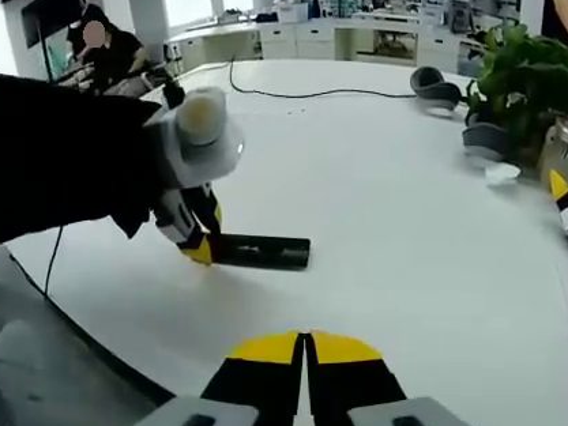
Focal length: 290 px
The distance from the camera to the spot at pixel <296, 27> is 2.29 m.
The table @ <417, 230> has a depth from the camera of 0.34 m.
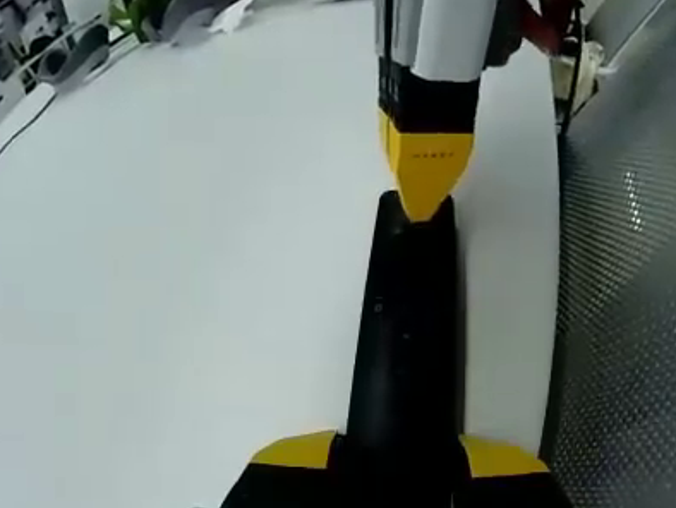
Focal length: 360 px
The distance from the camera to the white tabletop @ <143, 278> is 0.19 m.
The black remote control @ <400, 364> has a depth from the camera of 0.12 m.
